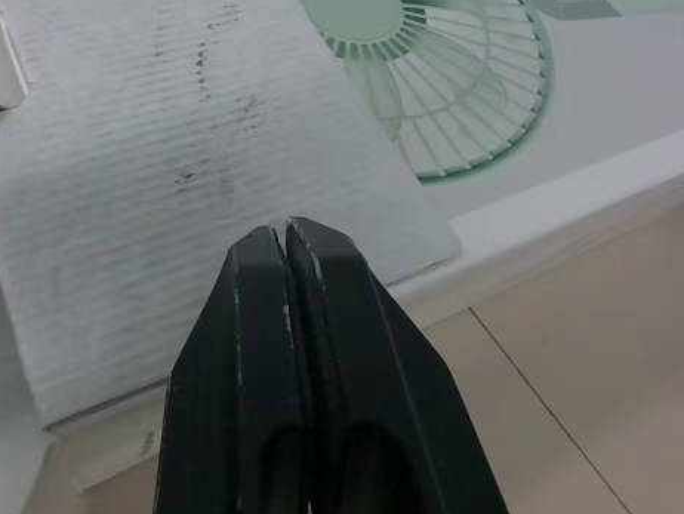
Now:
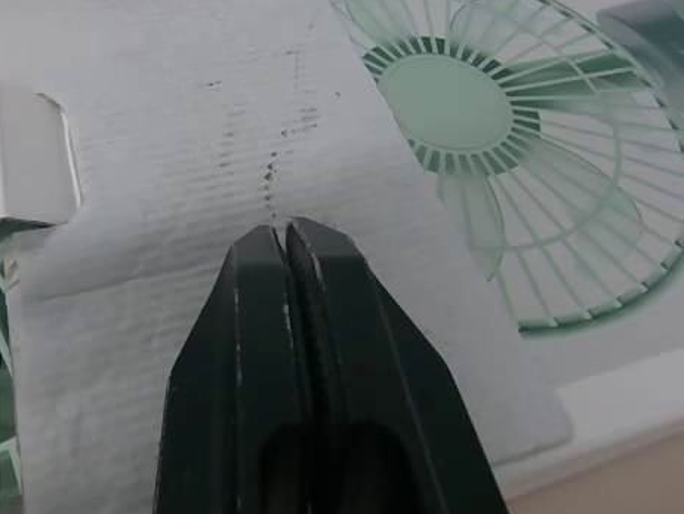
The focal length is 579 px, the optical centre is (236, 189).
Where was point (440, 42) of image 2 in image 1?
out of view
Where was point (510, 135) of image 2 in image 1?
[402, 28]
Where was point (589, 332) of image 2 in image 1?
[470, 178]
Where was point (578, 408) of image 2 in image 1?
[462, 231]
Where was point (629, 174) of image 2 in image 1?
[497, 56]
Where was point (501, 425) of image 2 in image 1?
[406, 246]
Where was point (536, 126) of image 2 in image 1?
[423, 20]
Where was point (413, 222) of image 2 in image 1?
[327, 98]
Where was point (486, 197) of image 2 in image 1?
[385, 77]
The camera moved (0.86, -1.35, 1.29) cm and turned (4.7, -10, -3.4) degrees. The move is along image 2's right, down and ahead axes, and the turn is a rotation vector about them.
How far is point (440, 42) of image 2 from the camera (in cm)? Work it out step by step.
Same point in image 1: out of view, so can't triangulate
Estimated depth ≈ 13.5 cm
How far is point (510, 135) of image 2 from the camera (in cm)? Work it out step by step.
Same point in image 1: (402, 28)
Lens distortion: small
Corrected for the turn = (402, 28) rotated by (-4.7, 10, 3.4) degrees = (522, 83)
Parallax in y = 83 - 135 = -52 px
Pixels from centre = 83 - 189 = -106 px
Depth = (focal length * move down - pixels from centre * move ahead) / parallax = (579 * (-1.35) - (-106) * 1.29) / (-52) = (-781.65 - (-136.74)) / (-52) = -644.91 / (-52) = 12.4 cm
